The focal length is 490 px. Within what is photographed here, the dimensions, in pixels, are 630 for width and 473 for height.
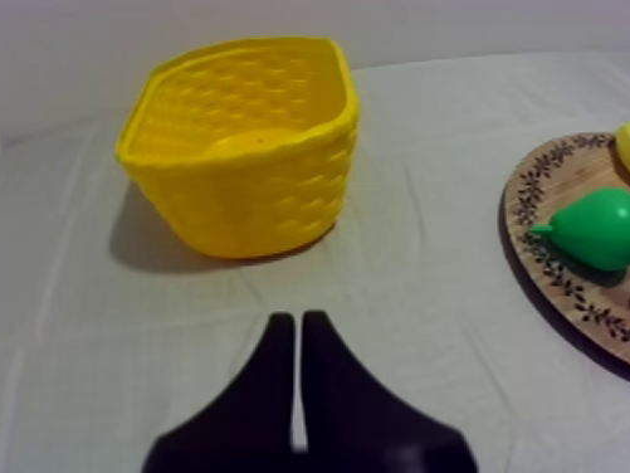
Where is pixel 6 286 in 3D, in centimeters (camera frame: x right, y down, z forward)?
(-30.1, 4.9, 40.5)

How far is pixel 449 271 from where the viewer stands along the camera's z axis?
0.378 metres

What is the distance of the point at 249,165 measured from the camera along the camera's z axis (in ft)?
1.052

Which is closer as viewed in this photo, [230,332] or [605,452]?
[605,452]

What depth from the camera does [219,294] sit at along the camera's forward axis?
38.0cm

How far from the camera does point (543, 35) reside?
2.258ft

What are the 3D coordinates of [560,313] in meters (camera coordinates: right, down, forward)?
(0.184, 0.057, 0.329)

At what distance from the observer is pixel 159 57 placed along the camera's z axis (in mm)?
612

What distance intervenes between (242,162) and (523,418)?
9.76 inches

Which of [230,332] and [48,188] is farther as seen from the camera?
[48,188]

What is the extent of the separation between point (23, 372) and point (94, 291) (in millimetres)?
98

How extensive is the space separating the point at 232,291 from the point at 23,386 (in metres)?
0.189

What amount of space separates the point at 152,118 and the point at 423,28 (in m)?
0.430

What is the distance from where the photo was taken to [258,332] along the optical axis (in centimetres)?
34.6

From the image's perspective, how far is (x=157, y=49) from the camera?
0.606m

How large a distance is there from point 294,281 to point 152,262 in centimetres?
13.1

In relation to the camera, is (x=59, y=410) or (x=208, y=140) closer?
(x=59, y=410)

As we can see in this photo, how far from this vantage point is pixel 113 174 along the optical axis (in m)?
0.529

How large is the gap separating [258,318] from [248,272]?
0.052 metres

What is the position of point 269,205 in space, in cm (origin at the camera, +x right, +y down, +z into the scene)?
(-3.3, -2.2, 35.5)

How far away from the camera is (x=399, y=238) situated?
41.2cm

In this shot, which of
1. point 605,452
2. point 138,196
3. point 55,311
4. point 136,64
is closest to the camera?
point 605,452

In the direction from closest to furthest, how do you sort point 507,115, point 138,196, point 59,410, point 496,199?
1. point 59,410
2. point 496,199
3. point 138,196
4. point 507,115
